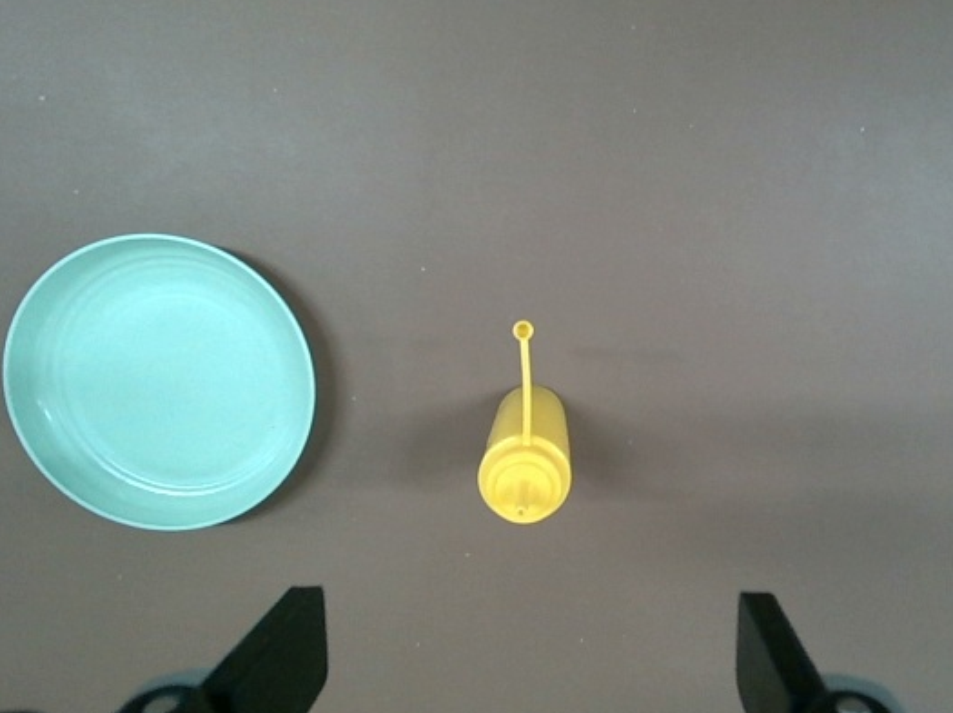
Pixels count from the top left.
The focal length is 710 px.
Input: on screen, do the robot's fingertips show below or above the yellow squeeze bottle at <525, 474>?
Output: below
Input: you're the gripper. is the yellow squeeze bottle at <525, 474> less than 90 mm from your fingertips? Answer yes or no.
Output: no
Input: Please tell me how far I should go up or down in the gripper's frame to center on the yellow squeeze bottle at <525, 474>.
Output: down: 23 mm
